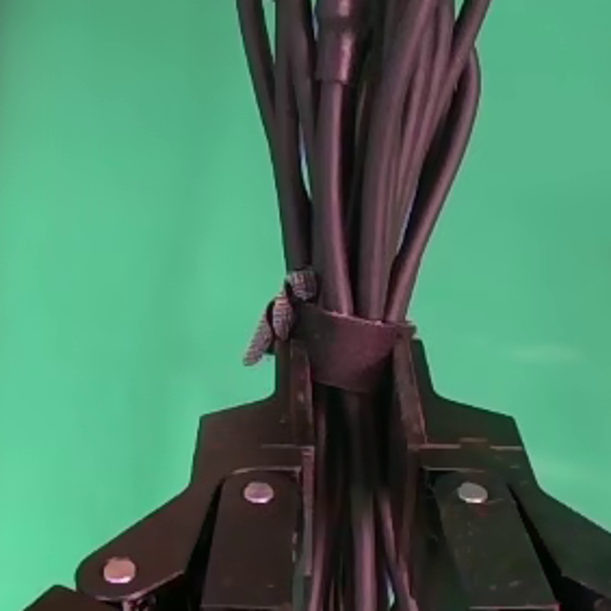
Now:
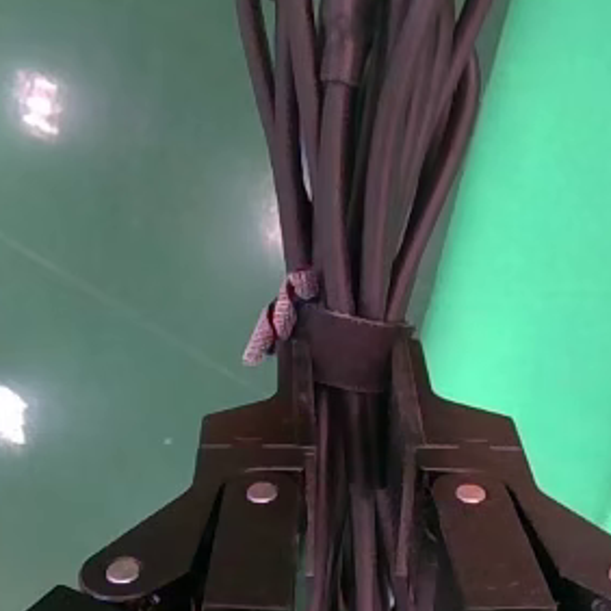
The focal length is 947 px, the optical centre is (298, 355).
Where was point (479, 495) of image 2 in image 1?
on the gripper
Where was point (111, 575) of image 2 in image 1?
on the gripper
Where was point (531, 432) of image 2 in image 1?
hidden
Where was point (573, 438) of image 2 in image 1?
hidden
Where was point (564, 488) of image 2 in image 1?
out of view
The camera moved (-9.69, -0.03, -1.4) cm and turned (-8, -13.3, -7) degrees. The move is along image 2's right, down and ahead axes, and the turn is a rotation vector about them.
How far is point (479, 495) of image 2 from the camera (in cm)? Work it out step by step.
In image 1: it moves with the camera, so can't triangulate
Depth by eye: about 12.2 cm
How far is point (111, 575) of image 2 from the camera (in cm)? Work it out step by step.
In image 1: it moves with the camera, so can't triangulate
Depth by eye: about 10.8 cm
